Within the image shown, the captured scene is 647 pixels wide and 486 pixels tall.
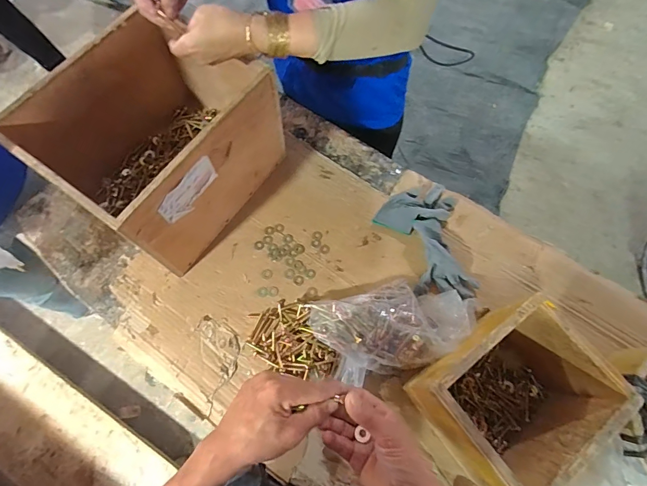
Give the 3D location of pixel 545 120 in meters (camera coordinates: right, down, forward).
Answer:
(0.954, -0.528, 1.633)

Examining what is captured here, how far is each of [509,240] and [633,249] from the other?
105.3 cm

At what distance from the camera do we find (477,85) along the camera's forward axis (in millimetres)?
1718

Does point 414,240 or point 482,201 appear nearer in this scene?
point 414,240

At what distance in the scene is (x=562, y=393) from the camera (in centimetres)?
58.5

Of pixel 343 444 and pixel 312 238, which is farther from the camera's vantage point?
pixel 312 238

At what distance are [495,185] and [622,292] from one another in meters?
0.930

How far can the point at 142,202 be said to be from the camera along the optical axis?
0.488m

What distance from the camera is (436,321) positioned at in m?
0.635

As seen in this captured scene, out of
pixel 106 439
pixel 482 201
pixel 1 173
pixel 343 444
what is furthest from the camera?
pixel 482 201

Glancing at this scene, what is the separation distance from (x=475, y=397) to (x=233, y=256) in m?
0.474

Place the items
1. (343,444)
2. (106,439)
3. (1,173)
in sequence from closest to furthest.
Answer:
(343,444) < (1,173) < (106,439)

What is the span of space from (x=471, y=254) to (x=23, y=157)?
2.366ft

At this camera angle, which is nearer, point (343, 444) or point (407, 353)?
point (343, 444)

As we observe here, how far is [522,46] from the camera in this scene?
5.887 feet

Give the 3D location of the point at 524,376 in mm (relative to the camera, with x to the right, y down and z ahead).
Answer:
(329, 219, 621)

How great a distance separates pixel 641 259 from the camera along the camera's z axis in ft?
4.527

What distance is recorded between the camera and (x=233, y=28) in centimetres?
47.3

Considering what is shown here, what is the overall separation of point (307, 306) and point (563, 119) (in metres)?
1.562

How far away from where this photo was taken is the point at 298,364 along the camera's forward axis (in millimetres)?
624

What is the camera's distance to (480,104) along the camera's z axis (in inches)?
67.10

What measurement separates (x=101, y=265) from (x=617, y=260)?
5.629 feet

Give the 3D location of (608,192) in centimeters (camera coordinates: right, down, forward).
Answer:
(111.3, -19.6, 148.1)
